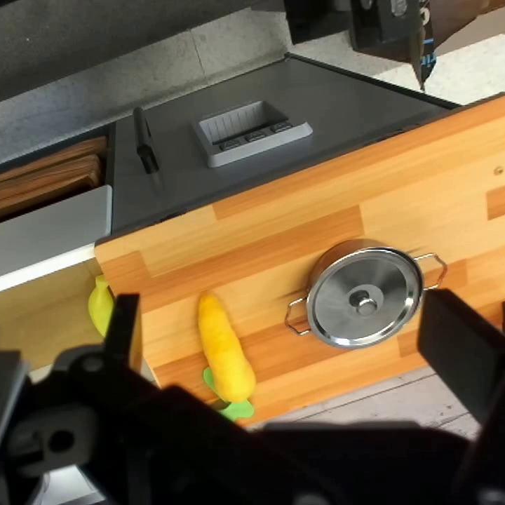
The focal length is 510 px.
- Do you know how wide the lid is?
- About 3.9 inches
- Checking: how far is the lid from my camera right now?
- About 17.0 inches
